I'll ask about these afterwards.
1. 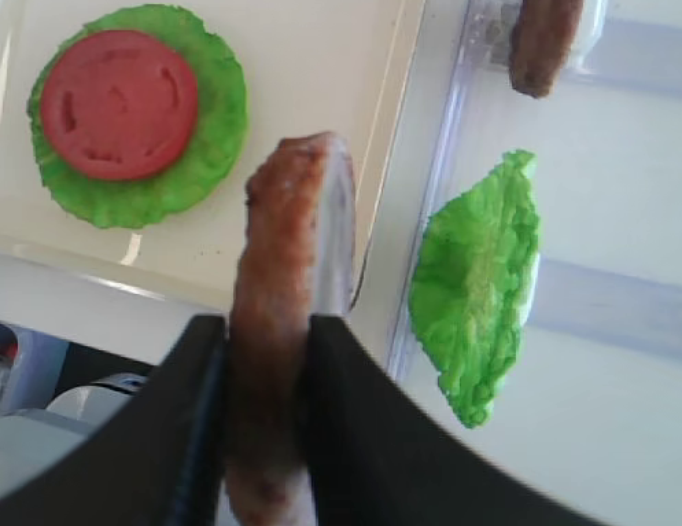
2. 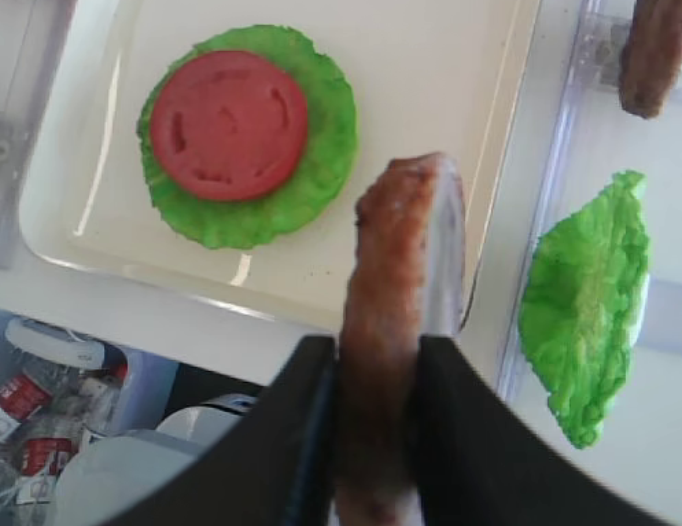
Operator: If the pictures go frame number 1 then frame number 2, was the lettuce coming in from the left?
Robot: yes
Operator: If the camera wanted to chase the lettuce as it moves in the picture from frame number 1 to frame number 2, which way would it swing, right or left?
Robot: right
